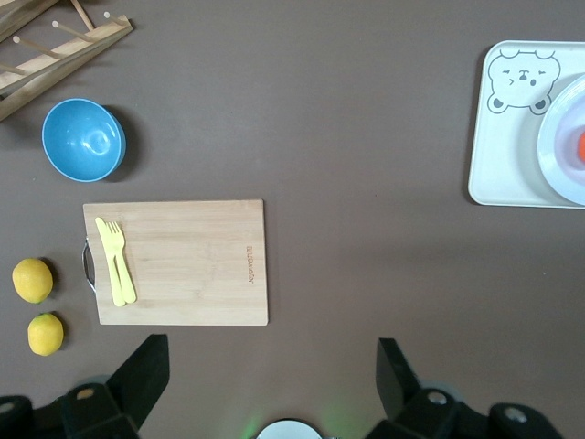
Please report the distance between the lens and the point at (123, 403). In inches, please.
4.5

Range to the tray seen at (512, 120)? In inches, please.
23.2

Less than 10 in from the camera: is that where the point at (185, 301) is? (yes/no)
no

